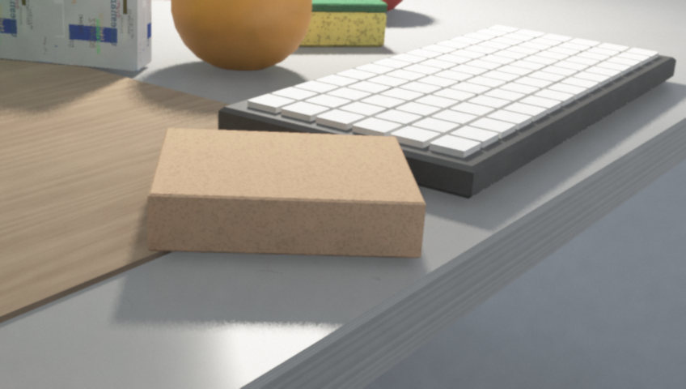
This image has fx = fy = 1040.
Quick one: the keyboard at 465,101 or the box at 284,195, which is farther out from the camera?
The keyboard
Quick one: point 387,361 or point 251,388, which is farther out from the camera?
Point 387,361
Quick one: point 155,8 or point 302,36, which is farther out from the camera?
Point 155,8
Quick one: point 40,289 or point 468,195, which is farther out from the camera?
Point 468,195
distance from the box at 284,195 to the keyboard at 465,101? Report lengths in mm.
Approximately 185 millimeters
